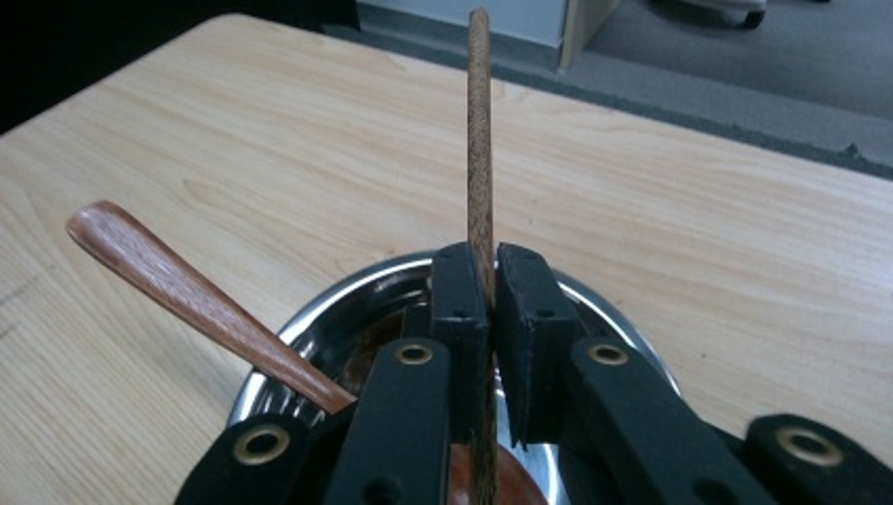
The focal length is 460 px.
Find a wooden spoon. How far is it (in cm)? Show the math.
Location: (190, 289)
Edge pixels: (196, 329), (224, 292)
Apparent size = sqrt((224 - 196)^2 + (329 - 292)^2) = 46 px
True size: about 1.4 cm
Depth = focal length * true size / apparent size = 460 * 1.4 / 46 = 14.0 cm
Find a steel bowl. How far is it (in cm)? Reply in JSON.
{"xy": [601, 310], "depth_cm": 14.8}
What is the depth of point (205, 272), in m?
0.237
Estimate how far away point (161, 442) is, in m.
0.183
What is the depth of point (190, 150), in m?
0.300
